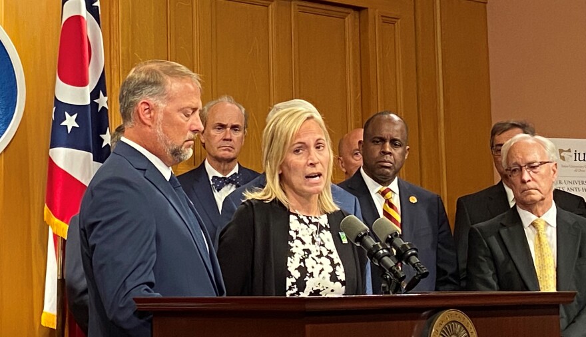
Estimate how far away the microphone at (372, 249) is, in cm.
235.7
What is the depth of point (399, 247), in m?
2.354
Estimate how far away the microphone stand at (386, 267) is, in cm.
230.7
